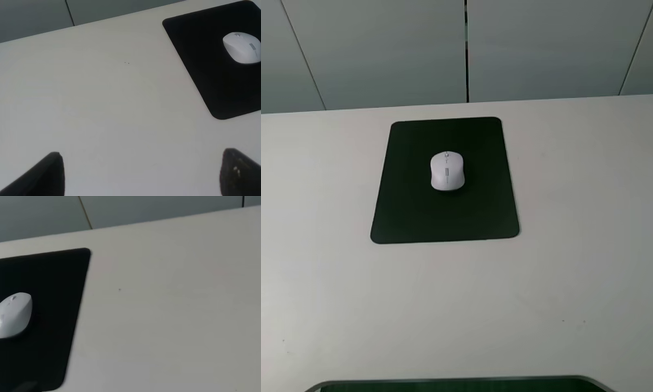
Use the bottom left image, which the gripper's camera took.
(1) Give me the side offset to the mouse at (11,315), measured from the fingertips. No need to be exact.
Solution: left 0.23 m
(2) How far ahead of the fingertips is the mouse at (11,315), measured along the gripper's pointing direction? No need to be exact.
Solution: ~0.36 m
